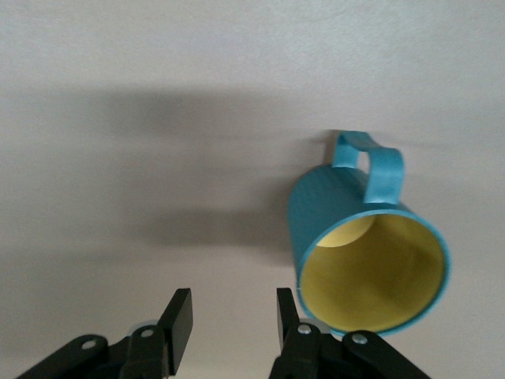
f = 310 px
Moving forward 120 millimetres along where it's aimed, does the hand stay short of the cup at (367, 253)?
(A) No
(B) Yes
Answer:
A
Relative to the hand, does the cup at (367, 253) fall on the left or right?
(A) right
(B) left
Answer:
A
